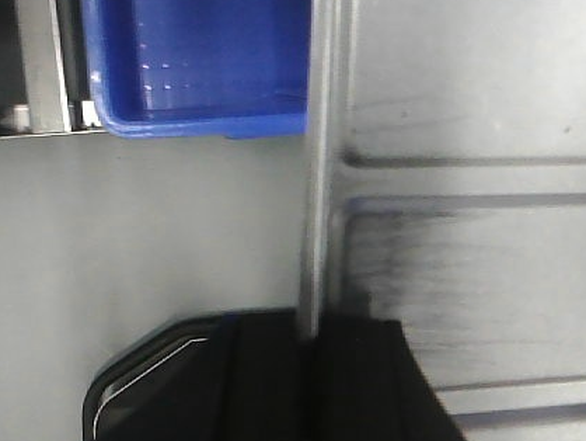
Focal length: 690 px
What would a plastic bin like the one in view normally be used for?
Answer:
Holding or storing items
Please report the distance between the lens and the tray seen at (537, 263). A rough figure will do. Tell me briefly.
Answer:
Depth: 0.14m.
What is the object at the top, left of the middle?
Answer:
A blue plastic tray or bin
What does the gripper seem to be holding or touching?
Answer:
The edge of a grey, metal-looking piece
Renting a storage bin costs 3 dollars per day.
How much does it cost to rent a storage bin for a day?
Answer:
3 dollars
